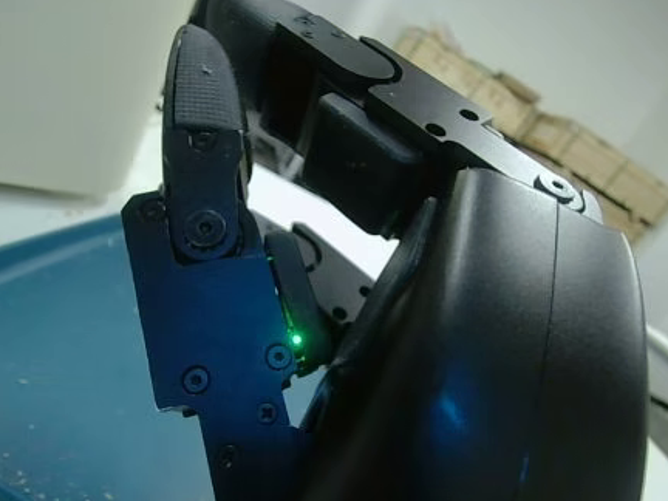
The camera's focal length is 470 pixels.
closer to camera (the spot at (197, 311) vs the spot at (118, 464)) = The spot at (197, 311)
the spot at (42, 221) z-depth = 9.7 inches
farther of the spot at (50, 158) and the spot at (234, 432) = The spot at (50, 158)
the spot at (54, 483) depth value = 5.1 inches
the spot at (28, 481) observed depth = 4.9 inches
